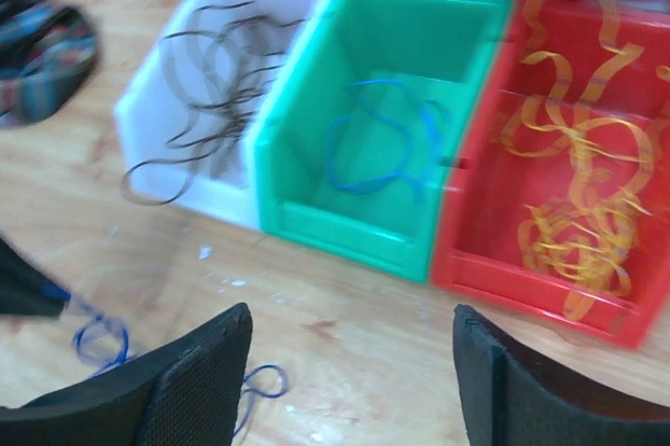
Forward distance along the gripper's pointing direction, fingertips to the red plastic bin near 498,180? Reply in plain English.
0.165 metres from the fingertips.

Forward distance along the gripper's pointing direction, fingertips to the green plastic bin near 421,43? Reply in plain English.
0.255 metres from the fingertips.

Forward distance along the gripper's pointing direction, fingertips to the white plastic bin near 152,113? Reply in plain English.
0.218 metres from the fingertips.

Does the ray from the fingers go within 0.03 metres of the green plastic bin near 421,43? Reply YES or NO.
NO

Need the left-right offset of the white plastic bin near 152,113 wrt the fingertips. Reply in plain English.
Roughly 0.157 metres to the left for the white plastic bin near 152,113.

